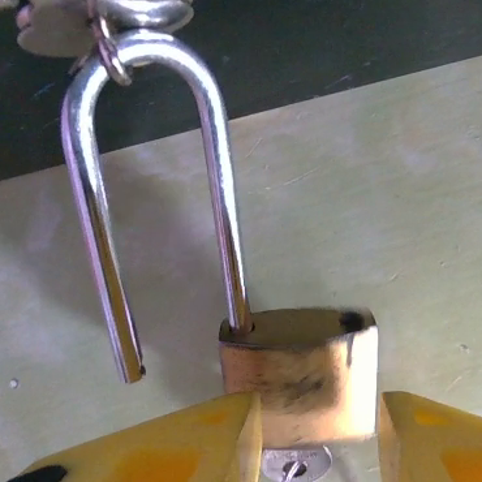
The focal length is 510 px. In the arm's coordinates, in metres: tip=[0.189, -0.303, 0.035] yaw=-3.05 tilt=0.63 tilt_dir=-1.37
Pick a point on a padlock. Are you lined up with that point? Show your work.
Padlock: at (300, 364)
Where the gripper would land, going straight down: (319, 383)
Gap right in the picture ≈ -0.004 m
Gap up in the picture ≈ 0.004 m
Picture right, in the arm's axes = (cos(yaw), sin(yaw)) = (cos(-3.05), sin(-3.05)) = (-0.996, -0.091)
Picture up, in the arm's axes = (-sin(yaw), cos(yaw)) = (0.091, -0.996)
Move = gap right · picture right + gap up · picture up = -0.004 · (-0.996, -0.091) + 0.004 · (0.091, -0.996) = (0.004, -0.004) m
New position = tip + move = (0.189, -0.303) + (0.004, -0.004) = (0.193, -0.307) m
Distance to move = √(0.004² + (-0.004)²) = 0.006 m
Lined up (within 0.02 m)? 0.006 < 0.02, so yes
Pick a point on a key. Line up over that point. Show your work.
Key: at (292, 473)
Where the gripper would land, going straight down: (319, 383)
Gap right in the picture ≈ -0.006 m
Gap up in the picture ≈ -0.023 m
Picture right, in the arm's axes = (cos(yaw), sin(yaw)) = (cos(-3.05), sin(-3.05)) = (-0.996, -0.091)
Picture up, in the arm's axes = (-sin(yaw), cos(yaw)) = (0.091, -0.996)
Move = gap right · picture right + gap up · picture up = -0.006 · (-0.996, -0.091) + (-0.023) · (0.091, -0.996) = (0.004, 0.023) m
New position = tip + move = (0.189, -0.303) + (0.004, 0.023) = (0.193, -0.280) m
Distance to move = √(0.004² + 0.023²) = 0.023 m
Lined up already (within 0.02 m)? 0.023 ≥ 0.02, so no
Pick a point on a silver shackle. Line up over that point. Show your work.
Silver shackle: at (93, 214)
Where the gripper would land, going straight down: (319, 383)
Gap right in the picture ≈ -0.029 m
Gap up in the picture ≈ 0.029 m
Picture right, in the arm's axes = (cos(yaw), sin(yaw)) = (cos(-3.05), sin(-3.05)) = (-0.996, -0.091)
Picture up, in the arm's axes = (-sin(yaw), cos(yaw)) = (0.091, -0.996)
Move = gap right · picture right + gap up · picture up = -0.029 · (-0.996, -0.091) + 0.029 · (0.091, -0.996) = (0.032, -0.026) m
New position = tip + move = (0.189, -0.303) + (0.032, -0.026) = (0.221, -0.329) m
Distance to move = √(0.032² + (-0.026)²) = 0.041 m
Lined up already (within 0.02 m)? 0.041 ≥ 0.02, so no
